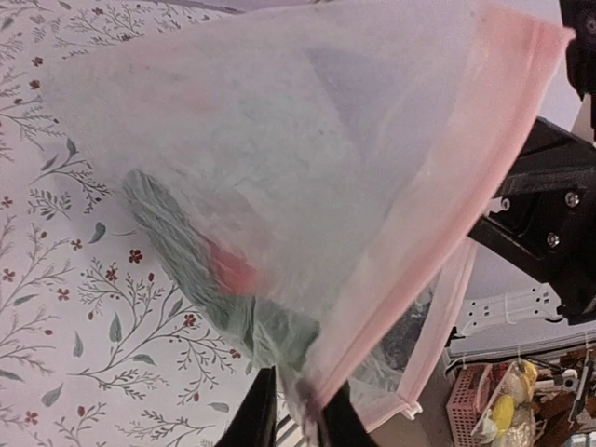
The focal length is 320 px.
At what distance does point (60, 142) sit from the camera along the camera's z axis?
29.0 centimetres

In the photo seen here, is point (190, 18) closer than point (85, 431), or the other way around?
point (85, 431)

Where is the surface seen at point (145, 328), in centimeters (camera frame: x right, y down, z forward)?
(-16.1, 11.7, 30.4)

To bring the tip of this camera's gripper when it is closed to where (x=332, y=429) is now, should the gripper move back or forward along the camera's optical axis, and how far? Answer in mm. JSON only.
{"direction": "back", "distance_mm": 34}

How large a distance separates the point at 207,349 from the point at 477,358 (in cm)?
72.0

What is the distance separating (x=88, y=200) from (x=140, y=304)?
0.13 metres

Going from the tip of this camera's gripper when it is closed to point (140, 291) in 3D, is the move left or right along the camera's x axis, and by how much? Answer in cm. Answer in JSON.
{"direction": "left", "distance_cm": 16.9}

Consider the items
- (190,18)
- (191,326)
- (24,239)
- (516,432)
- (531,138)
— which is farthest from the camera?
(516,432)

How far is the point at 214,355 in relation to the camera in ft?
1.14

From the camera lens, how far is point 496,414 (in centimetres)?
57.9

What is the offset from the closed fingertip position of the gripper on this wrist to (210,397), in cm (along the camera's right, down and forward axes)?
(-9.9, 15.6, 23.0)

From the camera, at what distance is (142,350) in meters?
0.29

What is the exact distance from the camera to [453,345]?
0.75 metres

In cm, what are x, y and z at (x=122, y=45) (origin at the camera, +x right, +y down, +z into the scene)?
(-25.9, -26.2, 37.9)

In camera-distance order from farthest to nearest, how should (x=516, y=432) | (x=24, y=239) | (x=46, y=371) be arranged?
(x=516, y=432) → (x=24, y=239) → (x=46, y=371)

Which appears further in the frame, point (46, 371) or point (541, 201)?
point (46, 371)

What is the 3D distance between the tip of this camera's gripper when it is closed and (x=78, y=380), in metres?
0.28

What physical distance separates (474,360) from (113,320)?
83.8 centimetres

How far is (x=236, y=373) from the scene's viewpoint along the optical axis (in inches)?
14.03

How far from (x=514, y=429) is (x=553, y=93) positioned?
810 mm

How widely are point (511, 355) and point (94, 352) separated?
86.4 centimetres

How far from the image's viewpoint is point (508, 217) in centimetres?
13.0

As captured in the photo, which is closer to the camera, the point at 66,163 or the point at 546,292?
the point at 66,163

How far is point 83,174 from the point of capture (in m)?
0.30

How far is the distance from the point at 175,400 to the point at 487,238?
0.34 meters

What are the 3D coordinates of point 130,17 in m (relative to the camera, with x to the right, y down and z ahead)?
(-0.268, -0.330, 0.398)

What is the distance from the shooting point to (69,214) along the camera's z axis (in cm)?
28.1
